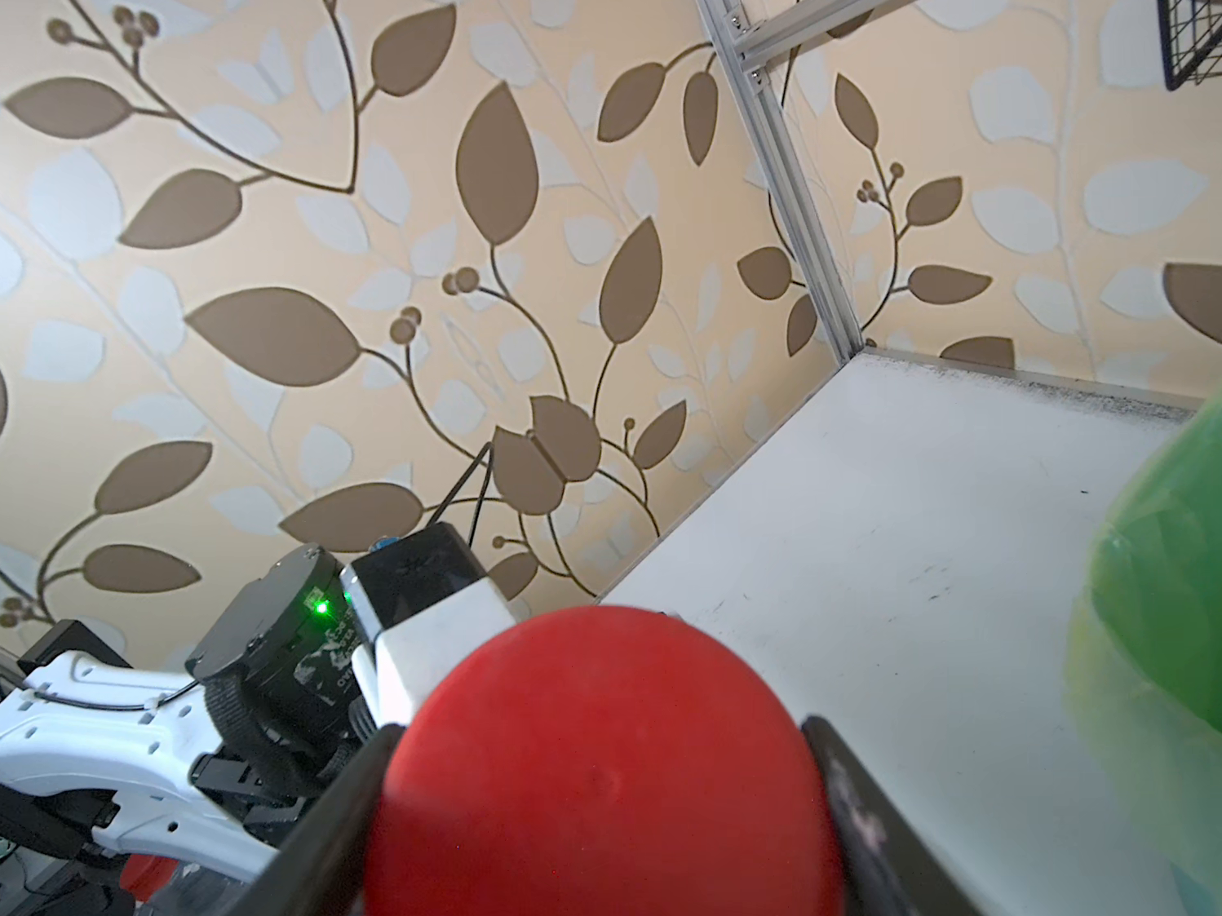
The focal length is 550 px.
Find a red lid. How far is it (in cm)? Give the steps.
Position in the image: (602, 789)
Endpoints: (387, 774), (817, 774)
Apparent size = 817 - 387 = 430 px
Real size ≈ 6.2 cm
Distance from the camera = focal length * real size / apparent size = 550 * 6.2 / 430 = 7.9 cm
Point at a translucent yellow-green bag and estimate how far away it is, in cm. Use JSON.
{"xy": [1216, 640], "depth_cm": 22.8}
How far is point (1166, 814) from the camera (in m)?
0.169
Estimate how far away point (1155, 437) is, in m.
0.491
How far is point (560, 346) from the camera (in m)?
0.700
